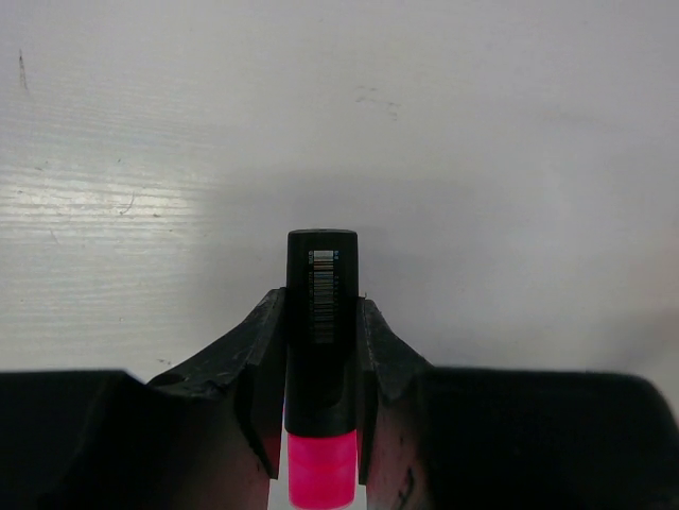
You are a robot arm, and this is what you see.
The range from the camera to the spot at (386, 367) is 82 mm.
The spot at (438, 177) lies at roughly 251 mm from the camera.
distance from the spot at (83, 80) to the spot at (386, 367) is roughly 203 mm
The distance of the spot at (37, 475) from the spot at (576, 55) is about 334 mm.
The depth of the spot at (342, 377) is 145 mm.
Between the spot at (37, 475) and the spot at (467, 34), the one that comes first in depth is the spot at (37, 475).
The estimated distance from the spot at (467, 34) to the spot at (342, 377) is 217 mm.
